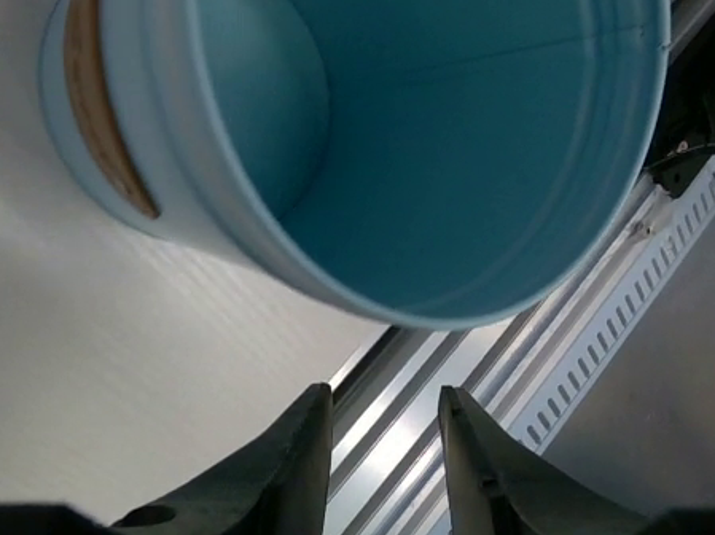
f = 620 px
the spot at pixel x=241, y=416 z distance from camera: 10.4 in
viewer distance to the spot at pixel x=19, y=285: 8.4 in
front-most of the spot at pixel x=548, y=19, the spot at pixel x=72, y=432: the spot at pixel x=548, y=19
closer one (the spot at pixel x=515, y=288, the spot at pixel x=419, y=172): the spot at pixel x=515, y=288
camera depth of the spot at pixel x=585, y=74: 6.0 in
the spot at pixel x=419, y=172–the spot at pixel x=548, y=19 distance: 2.3 in
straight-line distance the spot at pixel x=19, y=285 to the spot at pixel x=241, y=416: 3.9 in
